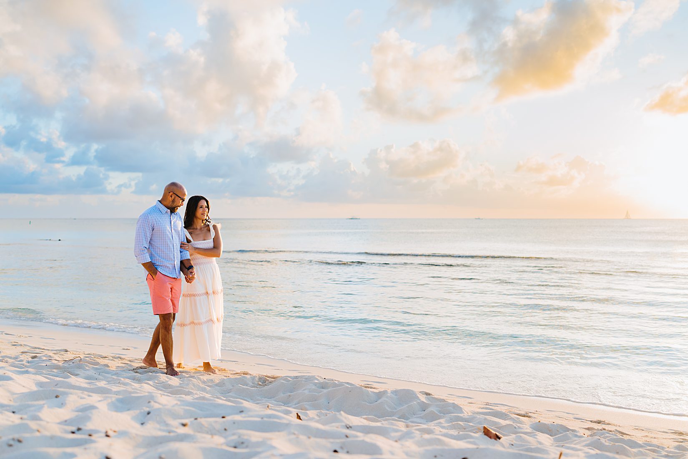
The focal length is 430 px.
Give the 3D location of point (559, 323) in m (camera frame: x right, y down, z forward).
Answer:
(5.37, 2.34, 10.69)

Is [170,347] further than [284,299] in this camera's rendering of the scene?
No

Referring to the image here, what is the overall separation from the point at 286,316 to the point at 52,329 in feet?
17.5

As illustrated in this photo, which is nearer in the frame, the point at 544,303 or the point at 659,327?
the point at 659,327

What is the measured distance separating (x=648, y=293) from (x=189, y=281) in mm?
16946

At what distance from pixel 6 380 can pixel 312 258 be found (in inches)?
1112

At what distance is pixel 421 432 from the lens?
11.4 feet

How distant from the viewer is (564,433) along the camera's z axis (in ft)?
12.7

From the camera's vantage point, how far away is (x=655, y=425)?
5.00m

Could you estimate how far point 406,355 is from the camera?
7918 mm

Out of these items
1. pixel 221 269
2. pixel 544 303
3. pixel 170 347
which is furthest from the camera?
pixel 221 269

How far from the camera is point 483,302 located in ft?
44.5

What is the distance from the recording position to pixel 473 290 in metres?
16.2

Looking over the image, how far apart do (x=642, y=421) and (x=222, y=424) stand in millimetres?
4938

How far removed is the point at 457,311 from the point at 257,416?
9469 millimetres

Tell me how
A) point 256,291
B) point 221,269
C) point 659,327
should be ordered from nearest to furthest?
point 659,327 → point 256,291 → point 221,269

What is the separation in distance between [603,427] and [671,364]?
4045 millimetres

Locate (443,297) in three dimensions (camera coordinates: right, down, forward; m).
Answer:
(3.35, 2.31, 14.52)

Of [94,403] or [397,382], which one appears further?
[397,382]

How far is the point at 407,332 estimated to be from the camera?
31.6ft

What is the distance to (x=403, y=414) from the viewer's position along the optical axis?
4195 millimetres

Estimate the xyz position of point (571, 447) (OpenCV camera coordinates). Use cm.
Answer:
(179, 172, 339)

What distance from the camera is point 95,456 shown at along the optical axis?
101 inches
